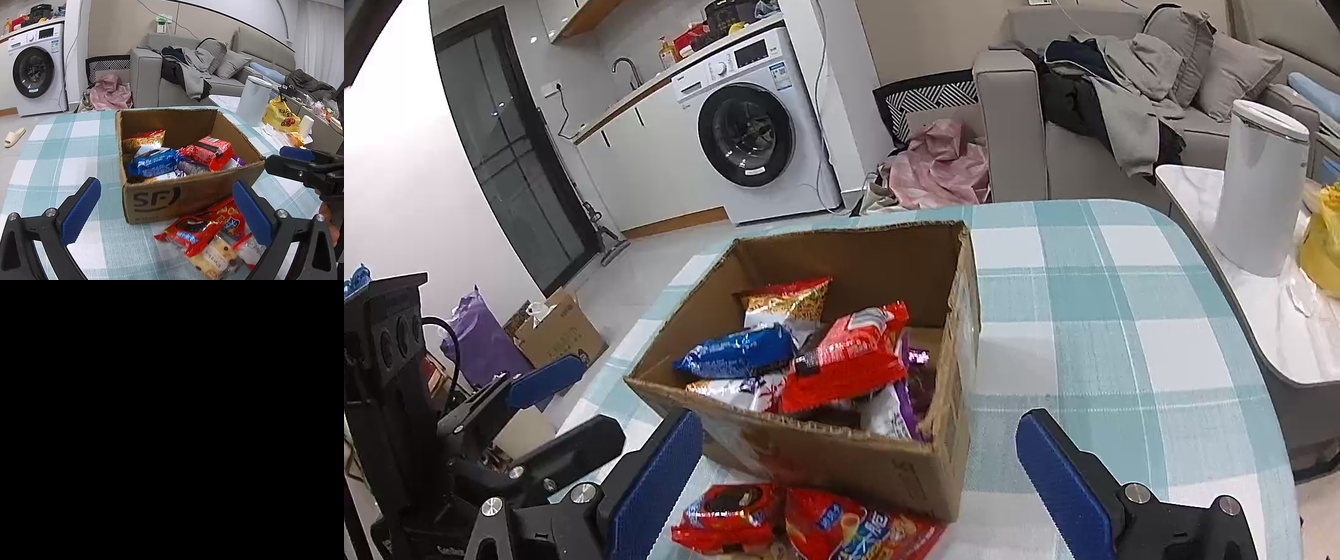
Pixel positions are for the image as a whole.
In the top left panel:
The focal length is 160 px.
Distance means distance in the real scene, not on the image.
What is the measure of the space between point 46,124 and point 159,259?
1.823ft

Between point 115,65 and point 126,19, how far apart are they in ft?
2.53

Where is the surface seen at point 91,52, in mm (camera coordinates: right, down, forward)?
(-1215, -1325, 1902)

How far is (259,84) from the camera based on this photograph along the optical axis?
0.75m

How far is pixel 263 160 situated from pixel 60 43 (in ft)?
5.77

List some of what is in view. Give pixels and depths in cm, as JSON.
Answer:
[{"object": "sofa", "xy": [224, 86], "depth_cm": 179.0}, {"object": "white bin", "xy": [253, 98], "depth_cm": 81.2}, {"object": "pale biscuit pack", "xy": [217, 258], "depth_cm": 19.7}, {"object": "washing machine", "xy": [37, 70], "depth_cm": 111.9}, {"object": "blue cookie pack", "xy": [154, 162], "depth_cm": 24.5}, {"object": "yellow bag", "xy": [281, 116], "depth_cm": 88.0}]

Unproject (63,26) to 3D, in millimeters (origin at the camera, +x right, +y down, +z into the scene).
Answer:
(-1056, -1102, 973)

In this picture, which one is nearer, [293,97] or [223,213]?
[223,213]

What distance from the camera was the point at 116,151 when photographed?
40.2 cm

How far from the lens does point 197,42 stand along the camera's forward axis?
2.17 meters

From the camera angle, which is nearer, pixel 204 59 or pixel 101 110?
pixel 101 110

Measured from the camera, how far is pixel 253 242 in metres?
0.20

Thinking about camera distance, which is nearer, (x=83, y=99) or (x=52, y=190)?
(x=52, y=190)

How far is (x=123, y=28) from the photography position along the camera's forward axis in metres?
1.87

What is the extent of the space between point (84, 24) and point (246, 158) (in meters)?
2.14

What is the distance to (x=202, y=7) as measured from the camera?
1.97 m

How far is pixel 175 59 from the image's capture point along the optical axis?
1587 millimetres

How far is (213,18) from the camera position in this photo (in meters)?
2.13
